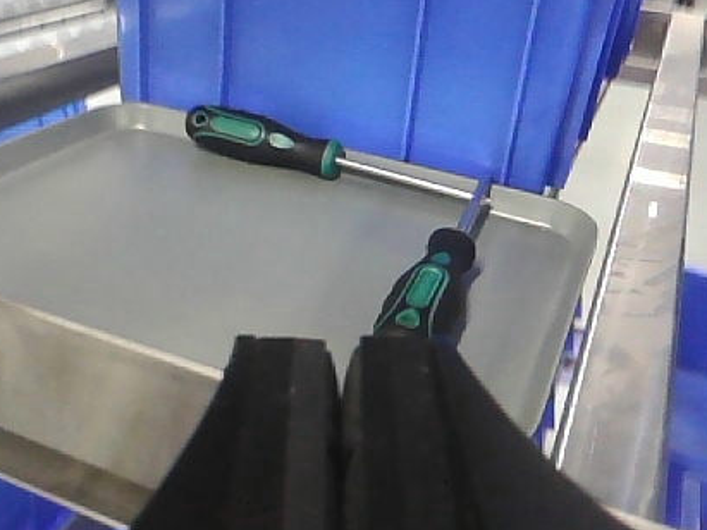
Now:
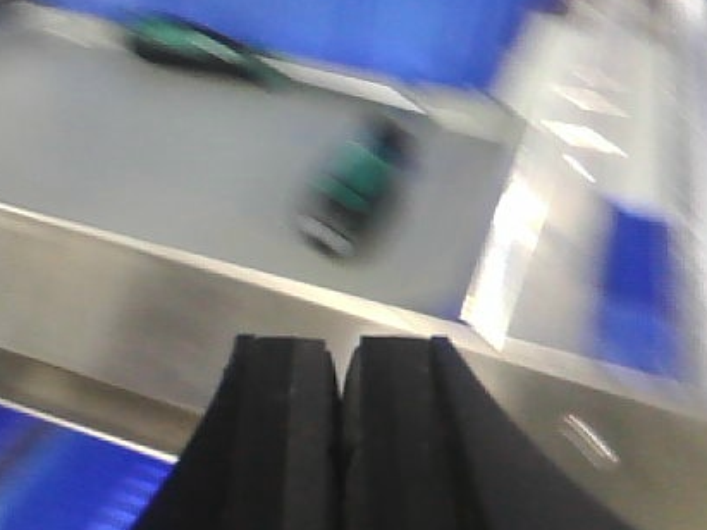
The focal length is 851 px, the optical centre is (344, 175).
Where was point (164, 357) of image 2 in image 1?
hidden
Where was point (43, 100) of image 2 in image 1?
[109, 196]
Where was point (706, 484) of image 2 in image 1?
out of view
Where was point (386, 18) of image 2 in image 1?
[443, 109]
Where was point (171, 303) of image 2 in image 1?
hidden
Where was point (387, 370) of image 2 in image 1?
on the gripper
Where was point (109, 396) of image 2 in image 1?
hidden
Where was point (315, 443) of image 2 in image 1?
on the gripper
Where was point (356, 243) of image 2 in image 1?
hidden
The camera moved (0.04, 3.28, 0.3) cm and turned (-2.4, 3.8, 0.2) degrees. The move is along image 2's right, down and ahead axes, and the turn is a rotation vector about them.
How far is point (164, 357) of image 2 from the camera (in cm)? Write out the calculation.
Same point in image 1: hidden, so can't triangulate
Depth by eye ≈ 30.7 cm
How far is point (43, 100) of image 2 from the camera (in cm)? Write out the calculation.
Same point in image 1: (109, 196)
Lens distortion: small
With the camera's turn undone = (109, 196) rotated by (2.4, -3.8, -0.2) degrees = (47, 161)
Parallax in y = 161 - 100 = 61 px
Pixels from centre = 161 - 175 = -14 px
Depth = (focal length * move down - pixels from centre * move ahead) / parallax = (851 * 3.28 - (-14) * 0.3) / 61 = (2791.28 - (-4.2)) / 61 = 2795.48 / 61 = 45.8 cm
